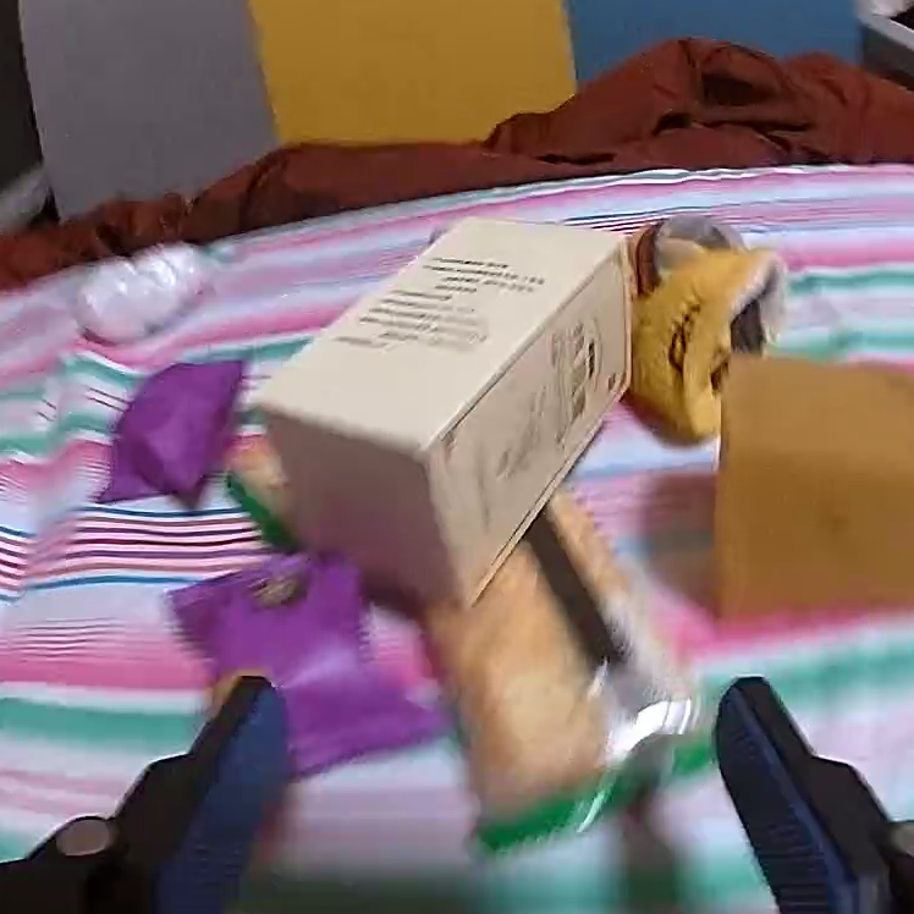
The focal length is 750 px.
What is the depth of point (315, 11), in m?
0.762
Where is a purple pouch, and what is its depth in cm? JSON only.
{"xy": [287, 620], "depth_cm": 16.4}
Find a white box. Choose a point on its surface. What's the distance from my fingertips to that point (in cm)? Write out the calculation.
Where the fingertips would meet: at (504, 690), depth ≈ 12.9 cm
White box: at (424, 427), depth ≈ 14.2 cm
Forward = object depth − fingertip depth = 14.2 − 12.9 = 1.3 cm
Right of the fingertips ≈ -1.5 cm
Down from the fingertips ≈ -4.7 cm
Distance = √(forward² + right² + down²) = √(1.3² + (-1.5)² + (-4.7)²) = 5.1 cm
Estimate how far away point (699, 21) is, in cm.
75.1
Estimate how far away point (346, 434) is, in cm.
15.0
